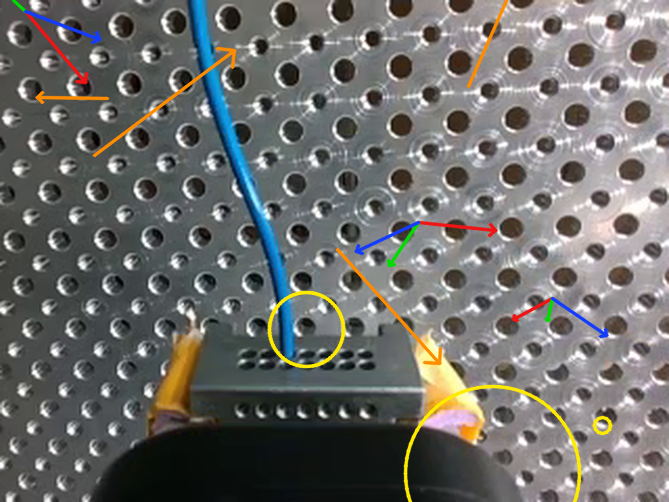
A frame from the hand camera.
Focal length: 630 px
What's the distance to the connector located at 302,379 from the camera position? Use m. 0.112 metres
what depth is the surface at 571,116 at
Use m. 0.231 metres
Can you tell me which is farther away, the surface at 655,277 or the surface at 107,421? the surface at 107,421
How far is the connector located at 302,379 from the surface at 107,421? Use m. 0.204 metres
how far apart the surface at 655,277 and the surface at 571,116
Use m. 0.069 metres
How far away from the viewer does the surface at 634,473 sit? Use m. 0.269 metres
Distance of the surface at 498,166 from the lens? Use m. 0.235 metres
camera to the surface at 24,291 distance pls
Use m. 0.266 metres
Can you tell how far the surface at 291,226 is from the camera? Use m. 0.248 metres
